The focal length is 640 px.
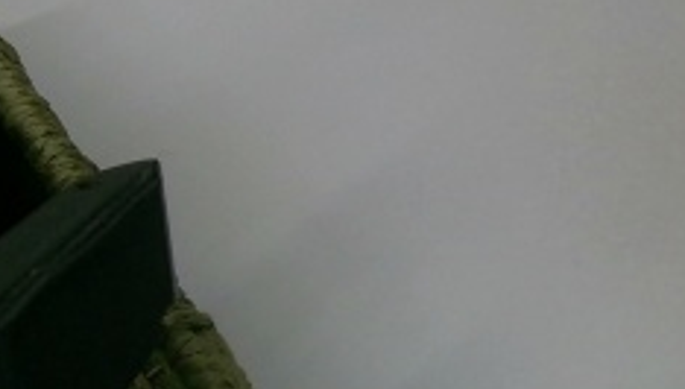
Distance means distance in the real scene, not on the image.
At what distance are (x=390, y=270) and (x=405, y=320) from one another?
0.066 ft

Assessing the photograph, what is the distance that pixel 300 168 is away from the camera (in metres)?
0.268

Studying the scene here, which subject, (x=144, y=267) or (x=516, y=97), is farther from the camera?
(x=516, y=97)

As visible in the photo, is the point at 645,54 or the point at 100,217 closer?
the point at 100,217

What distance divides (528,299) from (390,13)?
16.1 centimetres

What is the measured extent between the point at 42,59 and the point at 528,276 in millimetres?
236

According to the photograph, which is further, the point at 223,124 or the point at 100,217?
the point at 223,124

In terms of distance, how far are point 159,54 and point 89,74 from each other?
0.032 m

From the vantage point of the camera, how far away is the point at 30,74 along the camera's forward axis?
29.5 centimetres

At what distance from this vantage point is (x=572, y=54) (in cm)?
30.4

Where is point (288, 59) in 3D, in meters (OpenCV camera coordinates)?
(-0.025, -0.064, 0.301)

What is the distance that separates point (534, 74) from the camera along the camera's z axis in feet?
0.973

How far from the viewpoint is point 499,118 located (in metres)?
0.282

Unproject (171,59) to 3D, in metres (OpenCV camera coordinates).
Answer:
(-0.080, -0.063, 0.300)

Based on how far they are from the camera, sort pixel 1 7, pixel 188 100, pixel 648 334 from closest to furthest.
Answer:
pixel 648 334
pixel 188 100
pixel 1 7

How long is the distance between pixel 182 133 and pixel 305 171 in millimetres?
57

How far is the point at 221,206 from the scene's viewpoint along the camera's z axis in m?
0.259

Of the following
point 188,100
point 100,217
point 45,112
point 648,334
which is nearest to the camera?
point 100,217

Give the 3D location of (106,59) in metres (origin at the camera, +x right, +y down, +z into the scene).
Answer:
(-0.109, -0.063, 0.300)

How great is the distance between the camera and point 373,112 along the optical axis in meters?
0.284

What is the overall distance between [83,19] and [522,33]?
0.711ft

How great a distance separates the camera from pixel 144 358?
0.088 metres

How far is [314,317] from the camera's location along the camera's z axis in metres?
0.235
